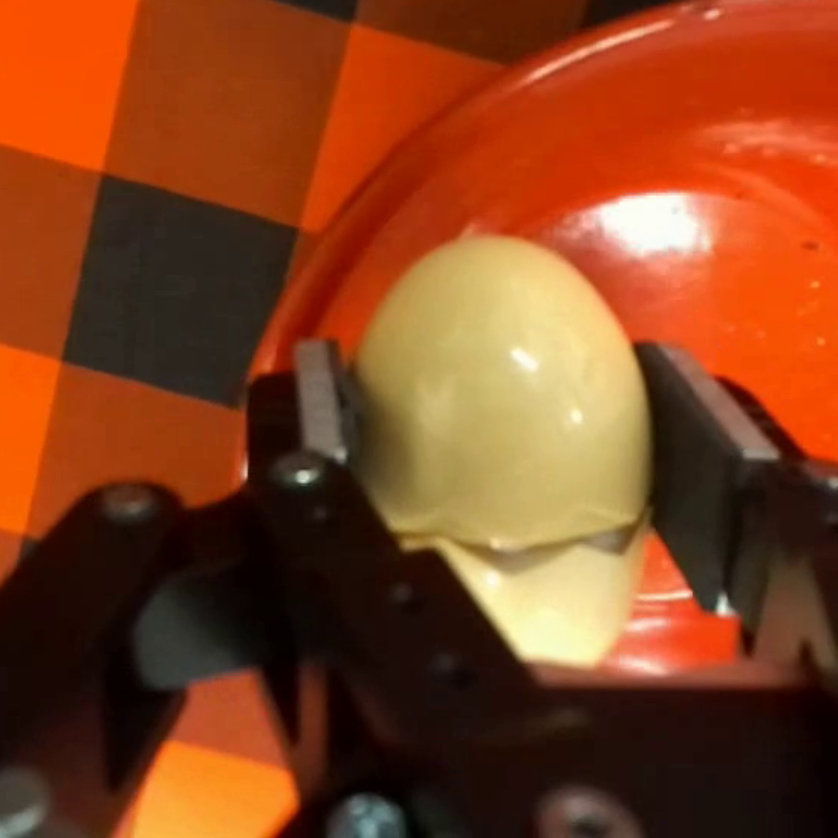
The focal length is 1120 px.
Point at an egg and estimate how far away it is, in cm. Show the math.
Location: (503, 453)
Endpoints: (499, 237), (504, 549)
Apparent size = sqrt((504 - 499)^2 + (549 - 237)^2) = 312 px
Actual size: about 4.3 cm
Distance = focal length * actual size / apparent size = 1120 * 4.3 / 312 = 15.4 cm
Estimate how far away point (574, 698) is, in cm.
9.3
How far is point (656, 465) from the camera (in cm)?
16.0
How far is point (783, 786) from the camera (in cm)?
8.6
